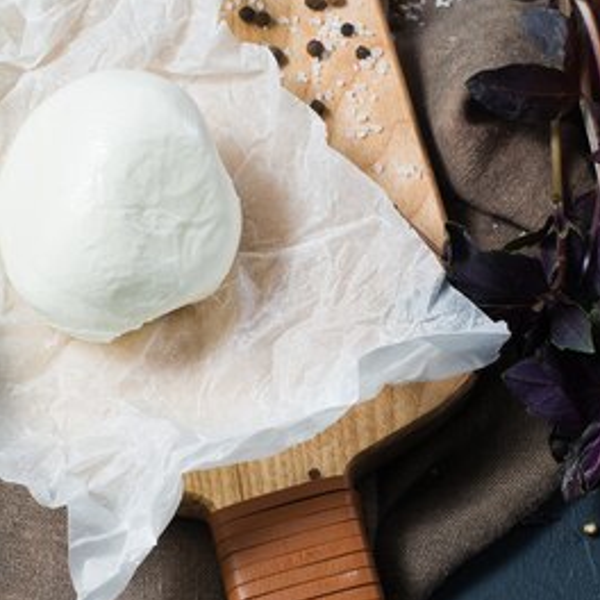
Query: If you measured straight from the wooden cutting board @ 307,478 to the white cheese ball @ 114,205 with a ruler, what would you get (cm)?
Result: Going straight from the wooden cutting board @ 307,478 to the white cheese ball @ 114,205 covers 11 centimetres.
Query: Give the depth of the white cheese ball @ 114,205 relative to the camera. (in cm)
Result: From where the picture was taken, the white cheese ball @ 114,205 is about 81 centimetres away.
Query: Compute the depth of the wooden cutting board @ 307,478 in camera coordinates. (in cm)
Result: In this image, the depth of the wooden cutting board @ 307,478 is roughly 82 centimetres.
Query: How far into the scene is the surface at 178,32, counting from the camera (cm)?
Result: The surface at 178,32 sits 86 centimetres from the camera.
